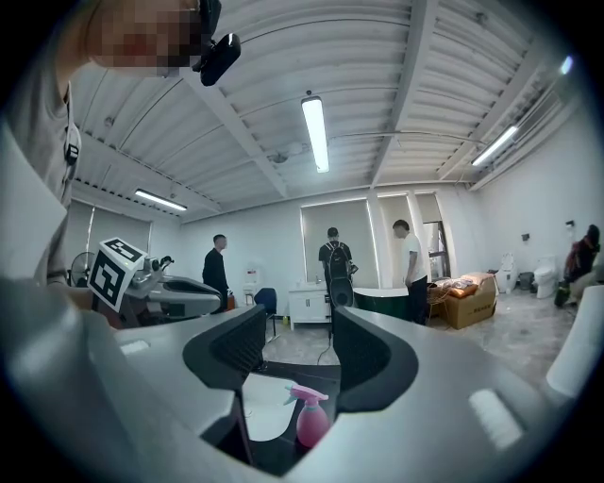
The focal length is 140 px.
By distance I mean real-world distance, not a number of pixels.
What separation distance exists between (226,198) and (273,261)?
1894 mm

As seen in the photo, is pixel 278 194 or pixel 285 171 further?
pixel 278 194

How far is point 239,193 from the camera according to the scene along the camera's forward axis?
9.876ft

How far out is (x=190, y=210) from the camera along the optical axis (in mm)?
3467

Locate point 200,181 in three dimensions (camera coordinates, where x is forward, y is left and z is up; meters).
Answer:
(2.308, 1.954, 1.089)

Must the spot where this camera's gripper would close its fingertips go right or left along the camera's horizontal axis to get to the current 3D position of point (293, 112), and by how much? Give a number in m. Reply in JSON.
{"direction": "left", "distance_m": 0.080}

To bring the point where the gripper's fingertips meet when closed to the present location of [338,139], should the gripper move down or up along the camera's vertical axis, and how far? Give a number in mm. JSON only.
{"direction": "up", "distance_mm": 1270}

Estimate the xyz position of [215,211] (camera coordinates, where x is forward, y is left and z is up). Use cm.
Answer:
(325.2, 217.5, 66.0)

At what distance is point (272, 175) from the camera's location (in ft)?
7.513

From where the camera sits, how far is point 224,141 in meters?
1.550

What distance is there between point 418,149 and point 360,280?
2.710 meters

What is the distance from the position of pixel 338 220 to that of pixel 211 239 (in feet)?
10.973

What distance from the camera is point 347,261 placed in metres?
1.935

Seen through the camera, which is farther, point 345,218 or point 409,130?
point 345,218

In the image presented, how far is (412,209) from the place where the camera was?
105.35 inches

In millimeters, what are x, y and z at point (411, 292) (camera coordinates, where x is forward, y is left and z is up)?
(1642, -1556, -779)

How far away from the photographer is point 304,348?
1.655 m

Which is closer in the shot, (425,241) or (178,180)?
(178,180)

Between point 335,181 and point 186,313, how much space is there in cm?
314.3

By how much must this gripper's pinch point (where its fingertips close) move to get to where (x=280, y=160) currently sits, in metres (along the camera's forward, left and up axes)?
(1.538, 0.255, 1.018)

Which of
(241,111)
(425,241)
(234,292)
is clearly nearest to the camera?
(241,111)

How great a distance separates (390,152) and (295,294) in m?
2.731

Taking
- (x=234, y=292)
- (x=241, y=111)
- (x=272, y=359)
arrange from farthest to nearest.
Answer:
(x=234, y=292) → (x=272, y=359) → (x=241, y=111)

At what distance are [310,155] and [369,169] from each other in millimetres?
1247

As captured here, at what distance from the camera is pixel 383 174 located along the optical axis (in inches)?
103.72

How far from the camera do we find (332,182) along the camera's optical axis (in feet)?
9.478

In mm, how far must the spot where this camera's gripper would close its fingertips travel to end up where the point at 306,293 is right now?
2393
